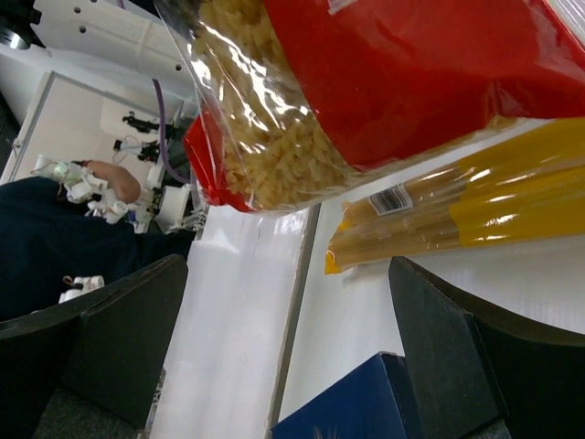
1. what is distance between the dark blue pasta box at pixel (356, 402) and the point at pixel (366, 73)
0.167 m
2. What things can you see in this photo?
There is a red and clear bag of pasta, a yellow packet of long thin pasta, part of a blue box, two dark gripper fingers, a white surface, and a person with some equipment in the background.
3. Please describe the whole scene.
Packaged food sits over a white surface, seen close up from between two dark gripper fingers. The view is tilted, and a person in dark clothing is partly visible in the background. White and black equipment with cables can be seen near the person.
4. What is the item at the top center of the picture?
A red and clear bag of pasta
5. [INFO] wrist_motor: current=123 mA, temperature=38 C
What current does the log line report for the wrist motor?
The log line reports a current of 123 mA.
